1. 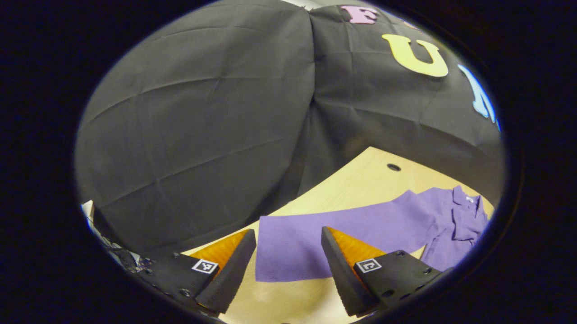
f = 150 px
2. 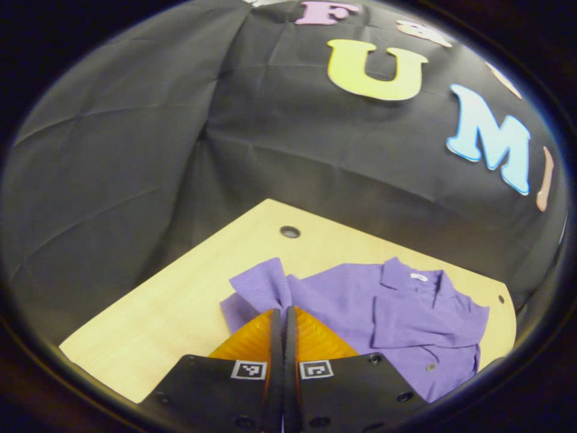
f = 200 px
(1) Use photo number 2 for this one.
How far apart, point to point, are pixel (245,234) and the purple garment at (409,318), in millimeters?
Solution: 444 mm
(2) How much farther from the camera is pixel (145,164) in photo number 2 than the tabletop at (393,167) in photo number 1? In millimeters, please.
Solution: 162 mm
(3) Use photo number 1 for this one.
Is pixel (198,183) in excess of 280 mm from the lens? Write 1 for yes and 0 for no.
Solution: 1
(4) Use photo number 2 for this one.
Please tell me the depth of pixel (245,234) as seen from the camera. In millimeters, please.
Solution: 480 mm
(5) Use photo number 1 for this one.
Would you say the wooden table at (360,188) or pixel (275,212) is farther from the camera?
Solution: The wooden table at (360,188)
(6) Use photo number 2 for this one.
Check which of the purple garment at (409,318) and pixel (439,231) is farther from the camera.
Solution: Pixel (439,231)
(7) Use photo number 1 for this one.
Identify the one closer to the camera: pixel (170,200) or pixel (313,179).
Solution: Pixel (170,200)
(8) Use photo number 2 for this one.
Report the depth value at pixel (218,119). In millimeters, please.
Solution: 718 mm
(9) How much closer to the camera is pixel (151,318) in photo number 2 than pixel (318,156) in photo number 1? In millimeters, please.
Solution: 789 mm
